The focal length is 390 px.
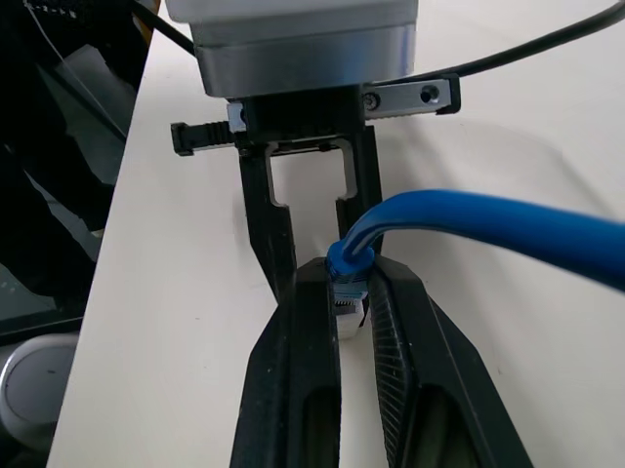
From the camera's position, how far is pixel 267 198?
13.3cm

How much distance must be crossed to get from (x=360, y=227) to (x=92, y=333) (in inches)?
6.59

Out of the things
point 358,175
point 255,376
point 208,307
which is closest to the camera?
point 255,376

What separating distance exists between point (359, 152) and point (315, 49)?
0.150ft

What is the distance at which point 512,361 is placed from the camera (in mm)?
154

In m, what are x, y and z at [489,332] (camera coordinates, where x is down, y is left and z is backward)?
(0.041, -0.076, -0.162)

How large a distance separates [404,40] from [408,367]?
74mm

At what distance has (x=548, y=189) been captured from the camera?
0.658ft

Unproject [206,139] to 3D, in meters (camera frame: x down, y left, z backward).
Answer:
(-0.035, 0.037, -0.139)

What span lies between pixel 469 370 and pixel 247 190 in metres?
0.09

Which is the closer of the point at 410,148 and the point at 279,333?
the point at 279,333

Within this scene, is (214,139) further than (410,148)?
No

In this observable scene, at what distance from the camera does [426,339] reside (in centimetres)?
6.6

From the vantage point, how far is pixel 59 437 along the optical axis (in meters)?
0.16

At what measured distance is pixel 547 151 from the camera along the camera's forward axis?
21.4 centimetres

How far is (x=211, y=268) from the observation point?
0.19m

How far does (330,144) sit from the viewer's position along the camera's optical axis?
0.14 m

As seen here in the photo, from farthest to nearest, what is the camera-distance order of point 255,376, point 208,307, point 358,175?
point 208,307
point 358,175
point 255,376

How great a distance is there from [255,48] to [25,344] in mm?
338

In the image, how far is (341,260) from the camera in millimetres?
88

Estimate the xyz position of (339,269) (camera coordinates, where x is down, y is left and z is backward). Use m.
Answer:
(0.008, -0.007, -0.087)

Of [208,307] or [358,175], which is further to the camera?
[208,307]

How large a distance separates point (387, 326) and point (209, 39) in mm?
74
